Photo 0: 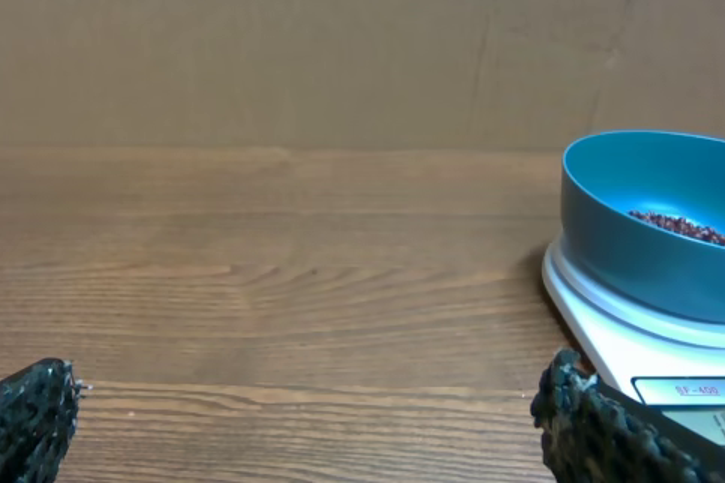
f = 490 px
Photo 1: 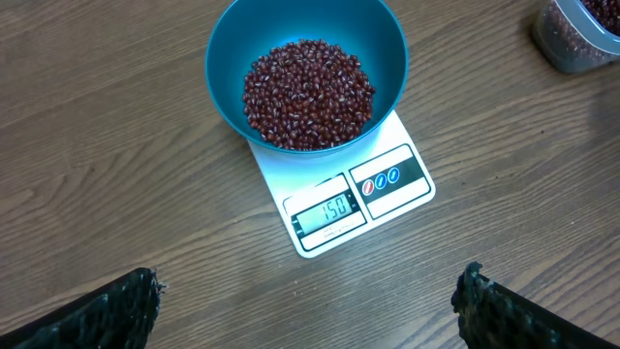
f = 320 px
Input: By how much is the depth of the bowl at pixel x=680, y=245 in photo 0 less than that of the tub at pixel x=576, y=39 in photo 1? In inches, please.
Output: 1.9 inches
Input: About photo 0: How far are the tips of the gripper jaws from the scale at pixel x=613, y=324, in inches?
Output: approximately 11.4 inches
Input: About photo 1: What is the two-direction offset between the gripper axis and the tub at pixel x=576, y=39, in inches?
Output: right: 10.3 inches, up: 2.3 inches
